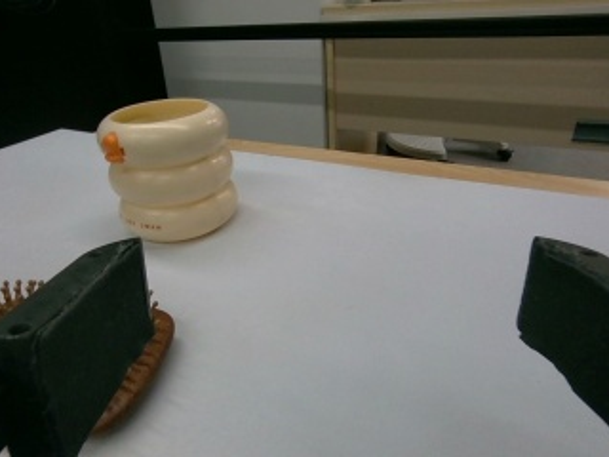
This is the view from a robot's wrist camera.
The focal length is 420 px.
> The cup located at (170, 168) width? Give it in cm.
About 9.6 centimetres.
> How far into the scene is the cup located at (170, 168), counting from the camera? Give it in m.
I'd estimate 0.309 metres.
